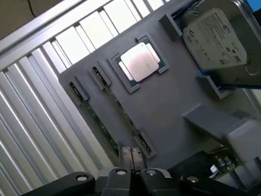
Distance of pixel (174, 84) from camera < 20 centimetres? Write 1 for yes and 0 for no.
0

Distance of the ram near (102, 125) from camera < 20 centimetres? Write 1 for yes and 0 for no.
0

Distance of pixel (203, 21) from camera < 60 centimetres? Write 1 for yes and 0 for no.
1

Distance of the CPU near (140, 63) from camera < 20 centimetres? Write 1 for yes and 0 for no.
0

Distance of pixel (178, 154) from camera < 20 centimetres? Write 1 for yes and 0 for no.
0

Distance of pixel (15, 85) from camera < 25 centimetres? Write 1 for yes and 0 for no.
0

